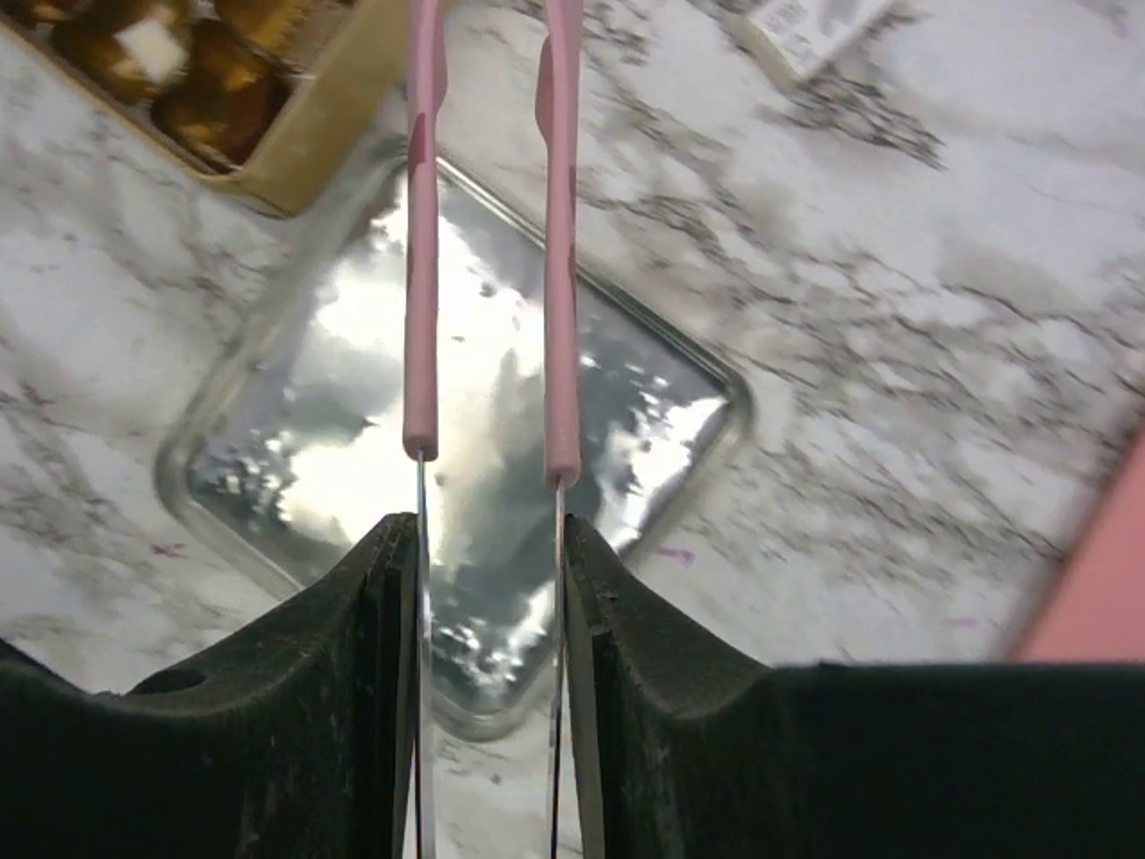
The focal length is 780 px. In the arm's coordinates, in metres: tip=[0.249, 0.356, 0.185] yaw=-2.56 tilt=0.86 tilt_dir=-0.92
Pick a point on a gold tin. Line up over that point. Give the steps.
Gold tin: pixel (249, 81)
Spot straight below the gripper: (541, 474)
Gap right in the image ≈ -0.105 m
Gap up in the image ≈ 0.148 m
Image right, in the arm's axes = (cos(yaw), sin(yaw)) = (cos(-2.56), sin(-2.56)) = (-0.836, -0.549)
Image up, in the arm's axes = (-sin(yaw), cos(yaw)) = (0.549, -0.836)
Move = gap right × image right + gap up × image up = -0.105 × (-0.836, -0.549) + 0.148 × (0.549, -0.836) = (0.169, -0.066) m
New position = tip + move = (0.249, 0.356) + (0.169, -0.066) = (0.418, 0.290) m
Distance to move = √(0.169² + (-0.066)²) = 0.181 m
Already lined up (within 0.02 m)? 0.181 ≥ 0.02, so no
